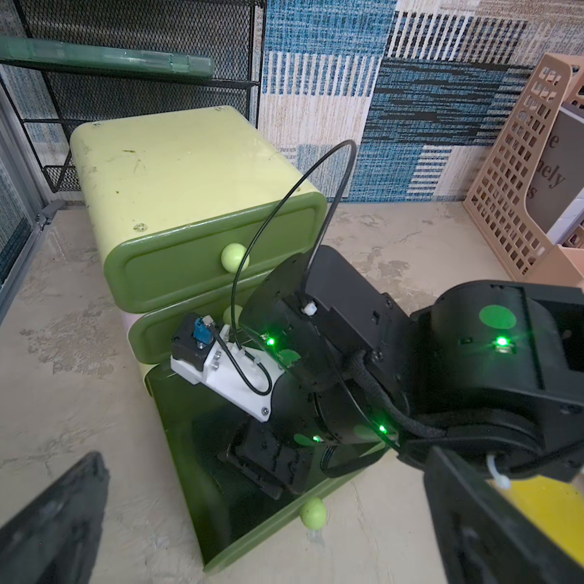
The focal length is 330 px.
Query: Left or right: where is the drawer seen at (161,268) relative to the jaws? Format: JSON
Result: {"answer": "left"}
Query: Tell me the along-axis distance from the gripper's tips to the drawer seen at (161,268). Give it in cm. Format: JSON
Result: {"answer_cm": 18.5}
